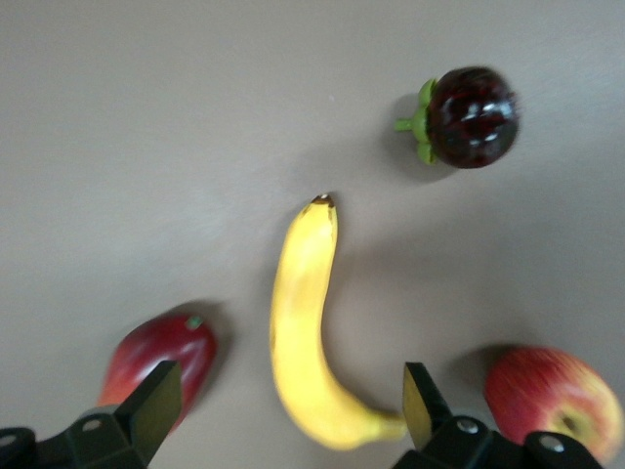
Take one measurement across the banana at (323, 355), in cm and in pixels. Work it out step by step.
True size ≈ 16.3 cm
Edge pixels: (285, 237), (354, 447)
Size in pixels = √((354 - 285)² + (447 - 237)²) = 221 px
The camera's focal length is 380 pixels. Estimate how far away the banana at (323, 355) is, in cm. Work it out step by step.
Distance = focal length · true size / size in pixels = 380 · 16.3 / 221 = 28.0 cm
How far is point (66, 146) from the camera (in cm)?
28.3
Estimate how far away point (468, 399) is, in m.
0.295
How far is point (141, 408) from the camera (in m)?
0.116
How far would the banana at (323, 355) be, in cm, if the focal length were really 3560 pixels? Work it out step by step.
Distance = focal length · true size / size in pixels = 3560 · 16.3 / 221 = 262.6 cm
